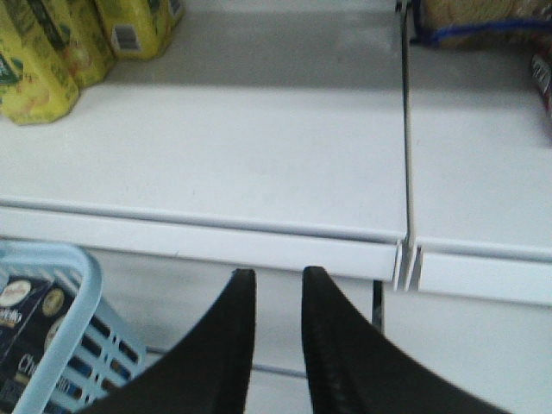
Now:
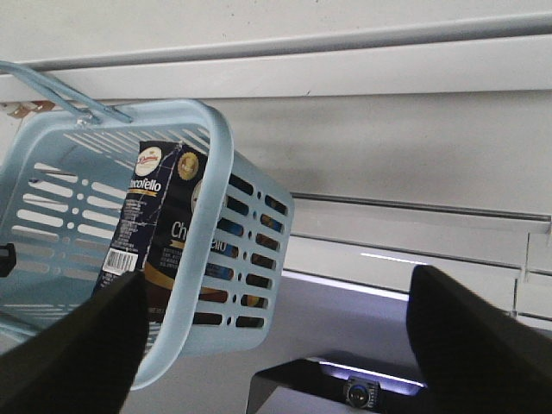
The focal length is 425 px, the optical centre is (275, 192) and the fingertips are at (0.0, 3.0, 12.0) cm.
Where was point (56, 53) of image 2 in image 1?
out of view
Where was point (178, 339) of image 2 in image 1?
out of view
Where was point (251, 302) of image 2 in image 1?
out of view
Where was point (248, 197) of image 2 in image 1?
[104, 341]
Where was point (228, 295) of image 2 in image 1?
out of view
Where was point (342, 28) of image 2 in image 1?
[210, 212]
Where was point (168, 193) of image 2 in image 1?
[26, 326]
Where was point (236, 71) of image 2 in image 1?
[119, 229]
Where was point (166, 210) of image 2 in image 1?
[19, 343]
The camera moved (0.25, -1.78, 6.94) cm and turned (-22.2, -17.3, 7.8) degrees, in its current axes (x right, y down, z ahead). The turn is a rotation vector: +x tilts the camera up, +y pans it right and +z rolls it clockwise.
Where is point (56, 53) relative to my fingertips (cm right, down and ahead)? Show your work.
In image 1: out of view, so can't triangulate
Depth by eye ≈ 29.7 cm
Right of the camera ≈ -15.1 cm
Down from the camera ≈ -9.7 cm
Offset = (right, down, depth) - fingertips = (-15.1, -9.7, 29.7) - (0.0, 3.0, 12.0) = (-15.1, -12.7, 17.7) cm
Between the fingers? no
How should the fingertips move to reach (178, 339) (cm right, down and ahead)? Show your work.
In image 1: out of view, so can't triangulate
Depth by eye ≈ 24.5 cm
Right of the camera = (x - centre x) · depth / focal length = (178 - 275) · 24.5 / 425 = -5.6 cm
Down from the camera = (y - centre y) · depth / focal length = (339 - 192) · 24.5 / 425 = 8.5 cm
Offset = (right, down, depth) - fingertips = (-5.6, 8.5, 24.5) - (0.0, 3.0, 12.0) = (-5.6, 5.5, 12.5) cm
Between the fingers? no
